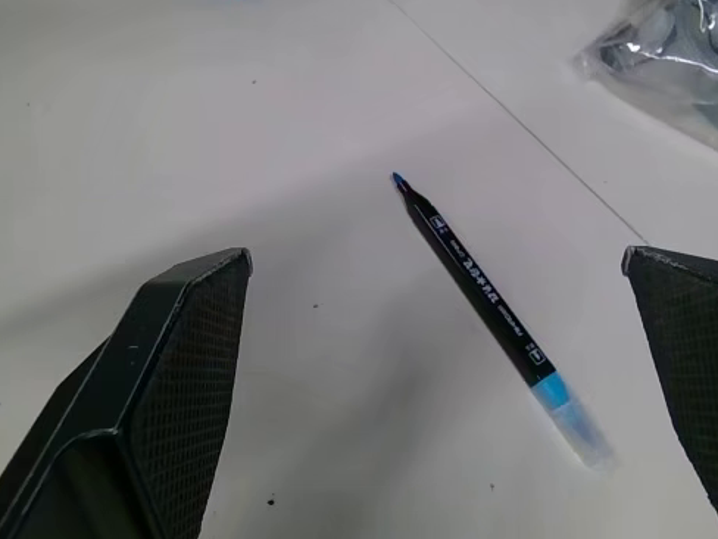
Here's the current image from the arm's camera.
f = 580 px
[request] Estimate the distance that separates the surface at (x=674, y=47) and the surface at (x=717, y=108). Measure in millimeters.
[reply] about 45 millimeters
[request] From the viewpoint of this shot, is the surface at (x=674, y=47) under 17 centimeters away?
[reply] no
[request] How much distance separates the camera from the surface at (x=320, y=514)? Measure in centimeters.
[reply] about 17.7 centimeters
